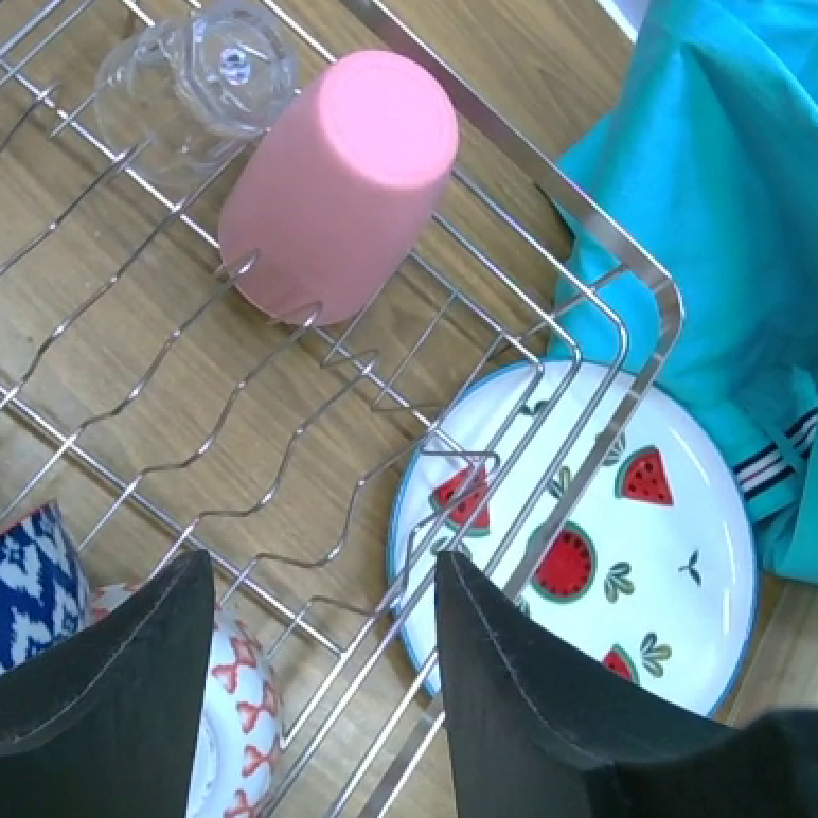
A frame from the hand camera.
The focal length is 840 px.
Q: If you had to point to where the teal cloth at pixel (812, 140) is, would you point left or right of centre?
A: right
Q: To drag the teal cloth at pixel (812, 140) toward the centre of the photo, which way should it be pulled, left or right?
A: left
